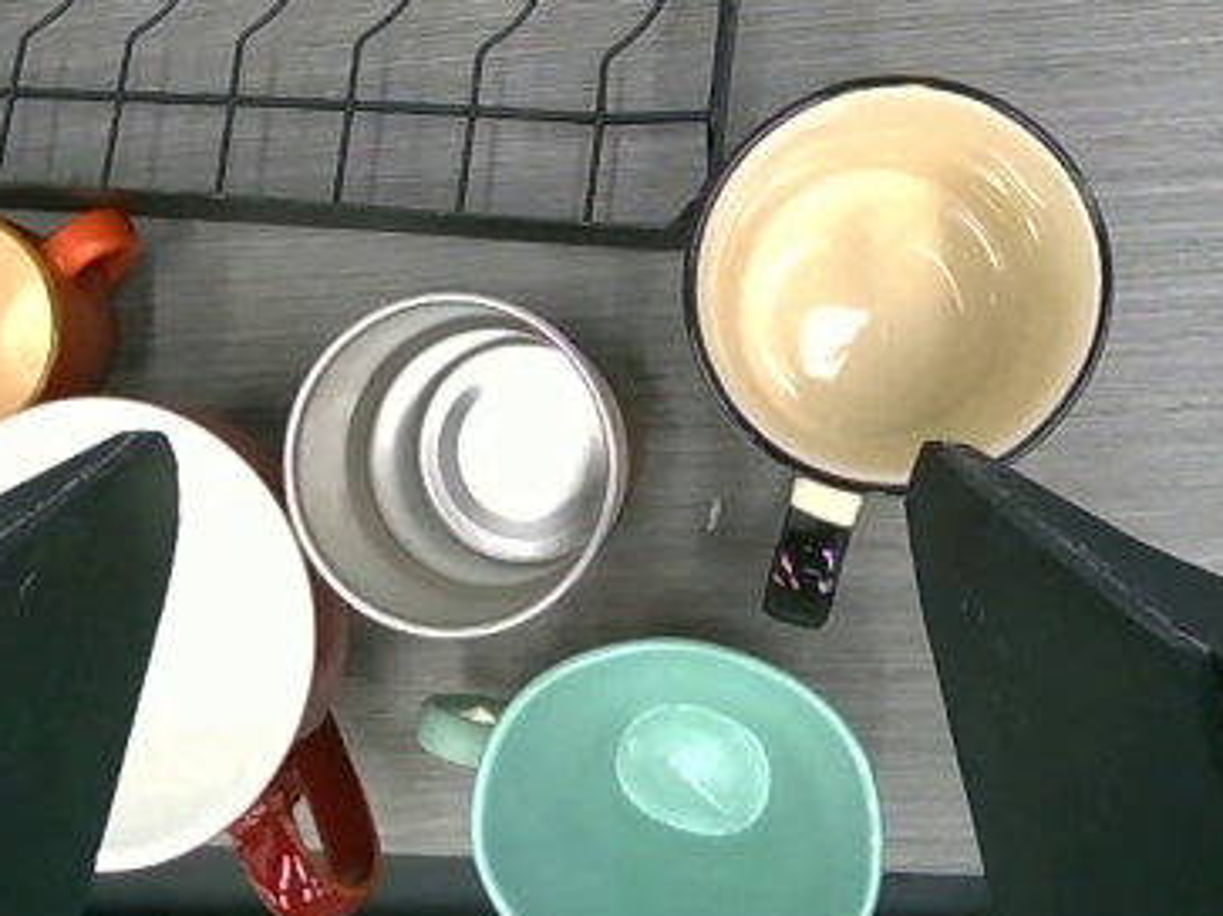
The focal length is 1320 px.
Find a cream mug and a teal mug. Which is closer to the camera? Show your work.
Cream mug: pixel (897, 267), depth ≈ 30.1 cm
Teal mug: pixel (678, 833), depth ≈ 35.3 cm
Comparison: 30.1 < 35.3
Closer to the camera: cream mug
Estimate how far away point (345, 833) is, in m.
0.32
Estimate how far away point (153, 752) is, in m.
0.32
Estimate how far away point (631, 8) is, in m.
0.37
